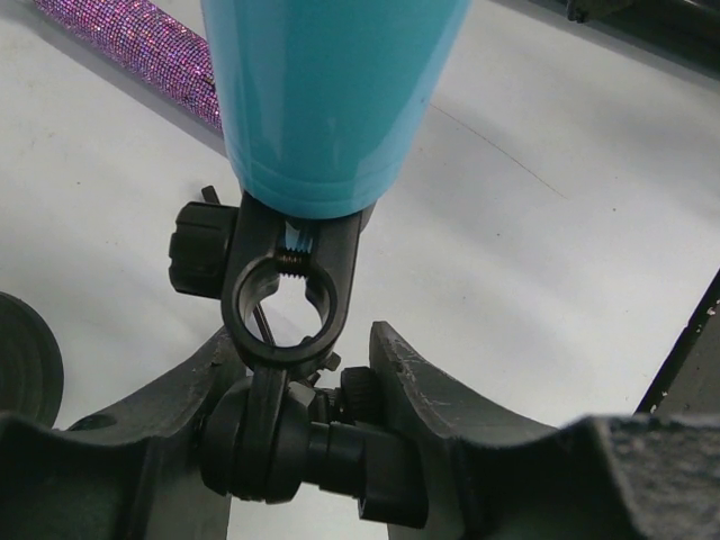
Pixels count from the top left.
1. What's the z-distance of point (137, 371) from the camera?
0.255 meters.
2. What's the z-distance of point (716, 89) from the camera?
0.322 meters.
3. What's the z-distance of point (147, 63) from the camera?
0.257 meters.
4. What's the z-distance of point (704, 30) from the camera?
0.301 meters.
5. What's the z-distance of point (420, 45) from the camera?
0.068 meters.
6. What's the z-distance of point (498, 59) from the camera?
0.313 meters.
